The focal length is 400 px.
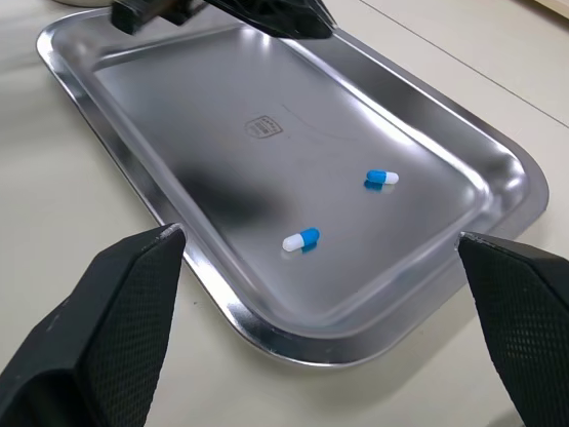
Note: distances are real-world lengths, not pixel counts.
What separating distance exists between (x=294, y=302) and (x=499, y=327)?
0.11m

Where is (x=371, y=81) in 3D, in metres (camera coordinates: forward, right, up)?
(0.296, 0.065, 0.098)

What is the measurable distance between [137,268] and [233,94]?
23.4 centimetres

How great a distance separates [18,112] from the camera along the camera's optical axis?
0.838 feet

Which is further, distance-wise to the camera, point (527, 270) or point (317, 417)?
point (317, 417)

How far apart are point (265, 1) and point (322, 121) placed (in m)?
0.11

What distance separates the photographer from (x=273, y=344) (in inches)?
5.79

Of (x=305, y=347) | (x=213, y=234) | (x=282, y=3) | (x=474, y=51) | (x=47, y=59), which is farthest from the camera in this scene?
(x=474, y=51)

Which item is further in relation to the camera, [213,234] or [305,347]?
[213,234]

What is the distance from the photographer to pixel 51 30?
0.27m

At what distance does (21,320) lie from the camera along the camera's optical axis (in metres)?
0.17

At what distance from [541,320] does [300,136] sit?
21.2 centimetres

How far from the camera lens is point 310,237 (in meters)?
0.20

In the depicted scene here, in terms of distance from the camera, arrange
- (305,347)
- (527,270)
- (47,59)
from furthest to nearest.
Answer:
(47,59) > (305,347) > (527,270)

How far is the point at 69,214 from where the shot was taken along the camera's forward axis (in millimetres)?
208

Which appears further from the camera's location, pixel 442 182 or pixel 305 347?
pixel 442 182

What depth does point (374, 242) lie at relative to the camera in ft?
0.70

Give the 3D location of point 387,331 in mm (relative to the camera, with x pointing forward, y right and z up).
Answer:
(157, 41, -46)

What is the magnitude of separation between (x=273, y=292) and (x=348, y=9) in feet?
1.15

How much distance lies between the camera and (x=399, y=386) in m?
0.17

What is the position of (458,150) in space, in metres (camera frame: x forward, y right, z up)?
(0.259, 0.115, 0.041)

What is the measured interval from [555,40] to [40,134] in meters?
0.51

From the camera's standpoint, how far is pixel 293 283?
192 mm
